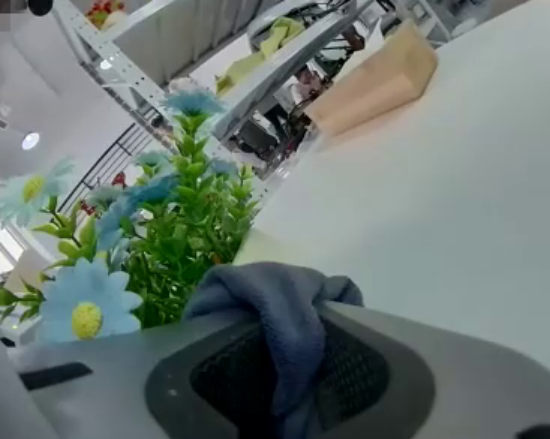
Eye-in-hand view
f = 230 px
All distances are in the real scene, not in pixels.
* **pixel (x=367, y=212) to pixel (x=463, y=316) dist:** 13 cm
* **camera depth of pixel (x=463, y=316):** 8 cm
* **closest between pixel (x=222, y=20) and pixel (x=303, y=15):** pixel (x=303, y=15)
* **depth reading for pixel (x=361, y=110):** 32 cm
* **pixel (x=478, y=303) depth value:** 8 cm
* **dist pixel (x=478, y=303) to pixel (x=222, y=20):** 143 cm
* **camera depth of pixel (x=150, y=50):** 72 cm
